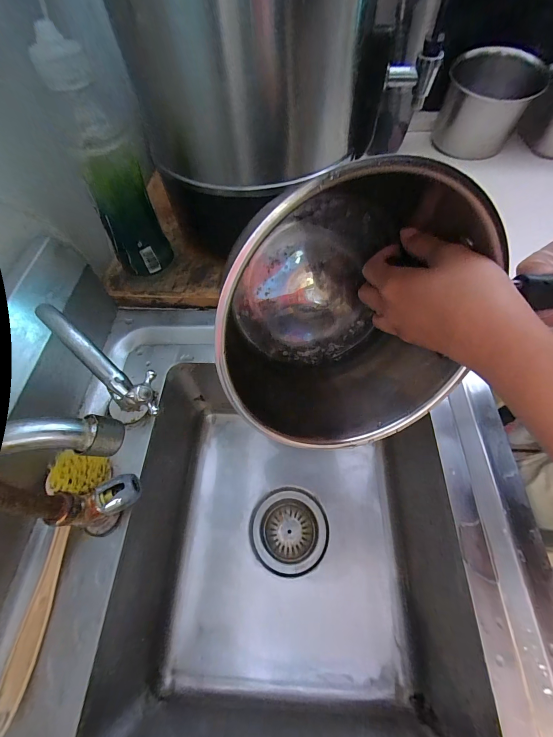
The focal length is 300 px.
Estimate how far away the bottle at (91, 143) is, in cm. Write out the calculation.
Edges: (42, 12), (155, 273)
True span ≈ 31.6 cm
Span in pixels = √((155 − 42)² + (273 − 12)²) = 284 px
Depth = focal length × true span / span in pixels = 300 × 31.6 / 284 = 33.4 cm
